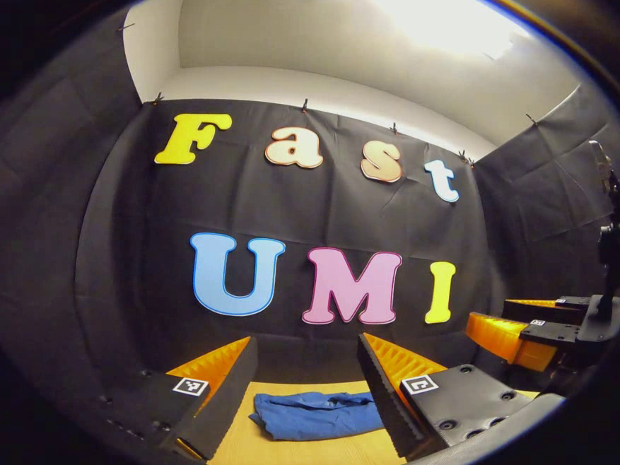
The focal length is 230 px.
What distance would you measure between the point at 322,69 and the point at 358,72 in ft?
0.925

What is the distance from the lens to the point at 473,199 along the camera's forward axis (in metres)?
0.908

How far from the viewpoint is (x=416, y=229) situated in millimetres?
832

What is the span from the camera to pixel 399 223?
830 mm

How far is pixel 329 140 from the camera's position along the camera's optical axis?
88.7 cm

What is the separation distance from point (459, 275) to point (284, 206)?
2.645 ft

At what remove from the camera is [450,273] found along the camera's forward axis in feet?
2.653

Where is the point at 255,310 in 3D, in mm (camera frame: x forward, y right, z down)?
(701, -182, 297)

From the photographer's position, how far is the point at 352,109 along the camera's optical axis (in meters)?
1.169

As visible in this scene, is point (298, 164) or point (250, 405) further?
point (298, 164)

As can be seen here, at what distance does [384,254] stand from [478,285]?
54.9cm

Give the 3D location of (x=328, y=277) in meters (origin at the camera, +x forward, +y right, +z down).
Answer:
(0.757, 0.063, 0.174)

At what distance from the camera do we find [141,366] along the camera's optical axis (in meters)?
0.568

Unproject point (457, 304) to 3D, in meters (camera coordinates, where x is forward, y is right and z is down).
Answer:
(0.782, 0.644, 0.345)

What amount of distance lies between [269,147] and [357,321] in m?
0.832

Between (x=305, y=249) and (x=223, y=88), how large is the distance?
4.365ft

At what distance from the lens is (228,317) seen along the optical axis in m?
0.691

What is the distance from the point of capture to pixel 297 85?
1.170 metres

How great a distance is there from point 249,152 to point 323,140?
1.028ft

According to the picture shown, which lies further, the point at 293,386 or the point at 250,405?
the point at 293,386

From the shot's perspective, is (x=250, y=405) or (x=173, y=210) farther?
(x=173, y=210)
